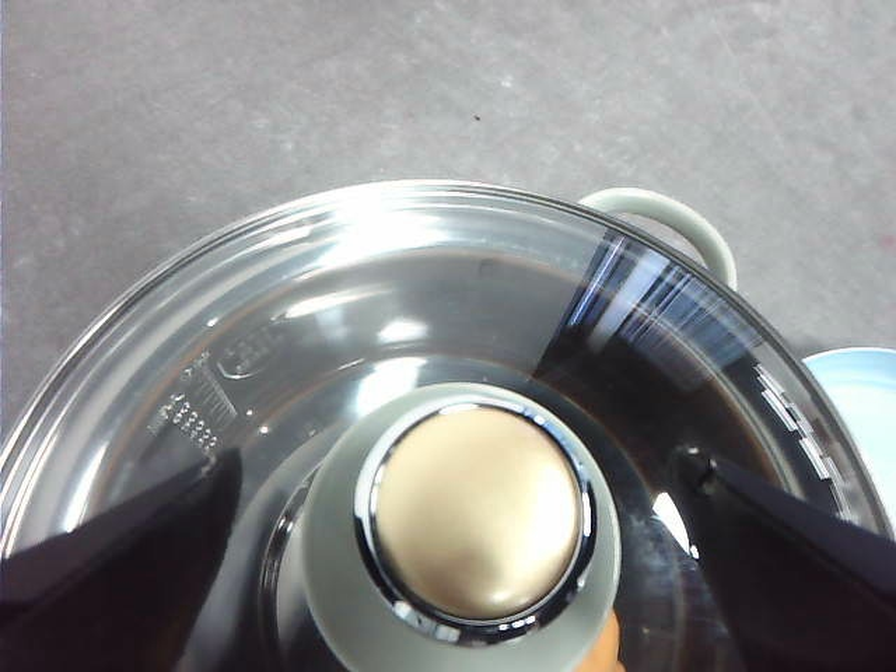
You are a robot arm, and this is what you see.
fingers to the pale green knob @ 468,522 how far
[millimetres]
15 mm

